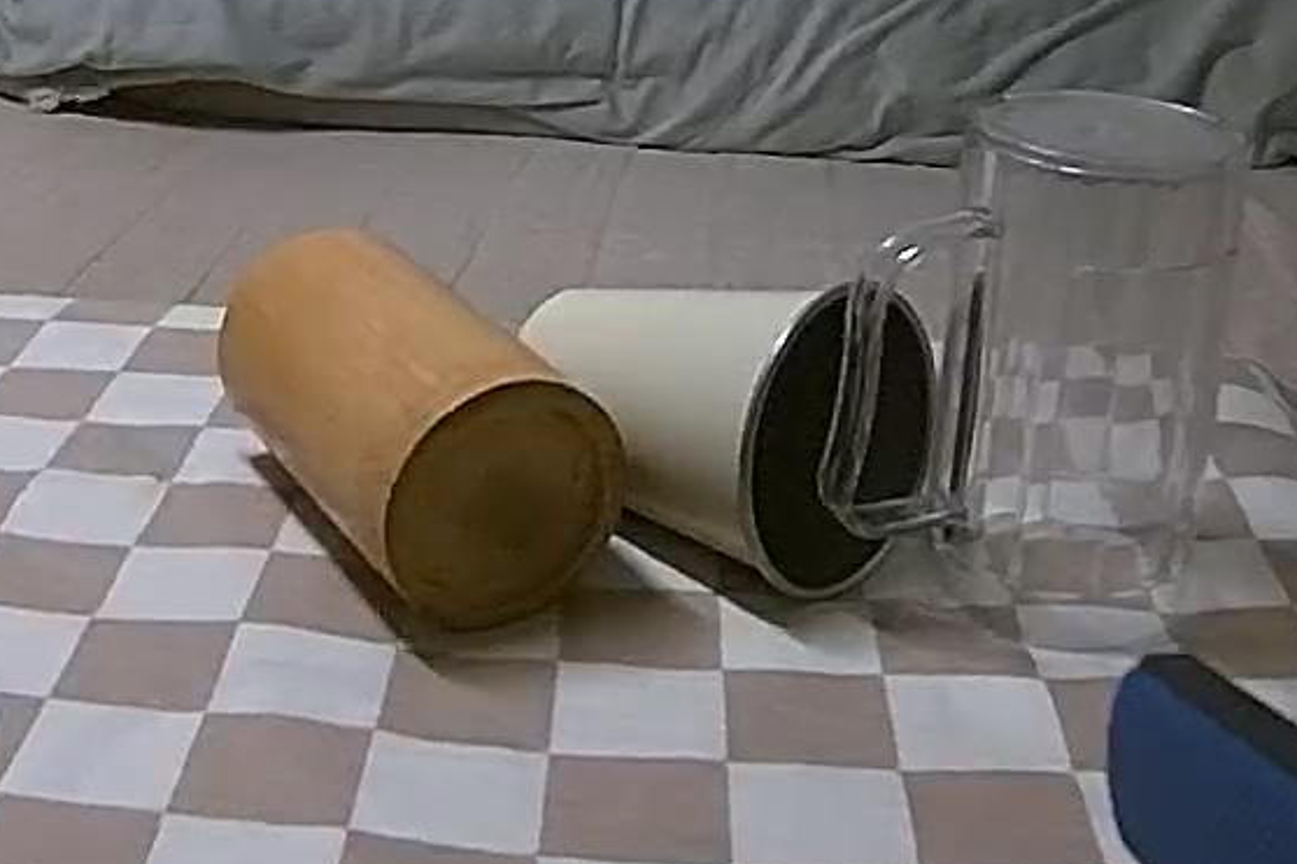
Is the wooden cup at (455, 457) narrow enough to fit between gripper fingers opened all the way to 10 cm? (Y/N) Y
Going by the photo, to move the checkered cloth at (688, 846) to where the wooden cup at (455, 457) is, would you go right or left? Left
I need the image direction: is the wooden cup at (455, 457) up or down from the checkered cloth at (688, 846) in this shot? Up
